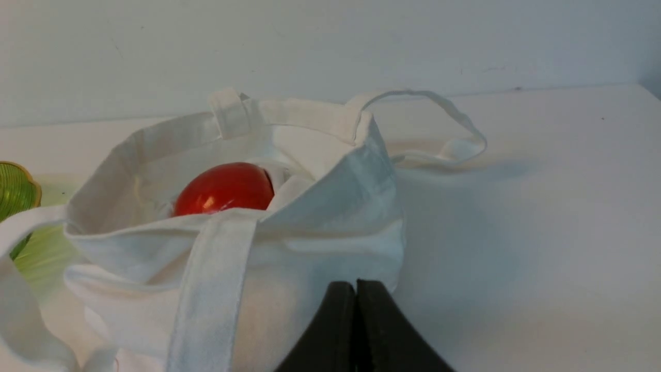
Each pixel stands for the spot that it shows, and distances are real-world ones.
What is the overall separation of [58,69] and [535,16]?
1.795ft

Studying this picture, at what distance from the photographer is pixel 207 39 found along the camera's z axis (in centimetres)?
52.7

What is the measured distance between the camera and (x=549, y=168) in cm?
42.6

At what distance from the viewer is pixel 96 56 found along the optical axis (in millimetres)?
546

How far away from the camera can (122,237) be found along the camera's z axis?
217 mm

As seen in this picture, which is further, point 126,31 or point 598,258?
point 126,31

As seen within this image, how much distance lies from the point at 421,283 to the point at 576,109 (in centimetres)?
30.6

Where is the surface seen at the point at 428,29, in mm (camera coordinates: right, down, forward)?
(96, -180, 511)

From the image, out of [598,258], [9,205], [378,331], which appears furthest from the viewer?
[9,205]

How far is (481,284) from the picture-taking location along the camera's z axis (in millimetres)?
325

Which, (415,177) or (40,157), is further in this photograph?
(40,157)

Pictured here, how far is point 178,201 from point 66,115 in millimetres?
376

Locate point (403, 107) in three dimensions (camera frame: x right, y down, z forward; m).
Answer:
(0.075, -0.104, 0.559)

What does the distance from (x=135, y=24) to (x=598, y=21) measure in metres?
0.499

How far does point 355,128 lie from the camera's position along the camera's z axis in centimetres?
33.2

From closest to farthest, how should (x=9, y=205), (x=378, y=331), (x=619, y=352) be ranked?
(x=378, y=331), (x=619, y=352), (x=9, y=205)

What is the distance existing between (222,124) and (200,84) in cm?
21.4

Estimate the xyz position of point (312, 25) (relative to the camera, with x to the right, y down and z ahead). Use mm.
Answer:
(-31, -184, 512)

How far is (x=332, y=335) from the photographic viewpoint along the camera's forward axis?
0.088 meters

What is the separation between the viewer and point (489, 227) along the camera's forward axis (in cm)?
37.0

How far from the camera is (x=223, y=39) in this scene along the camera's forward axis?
526mm
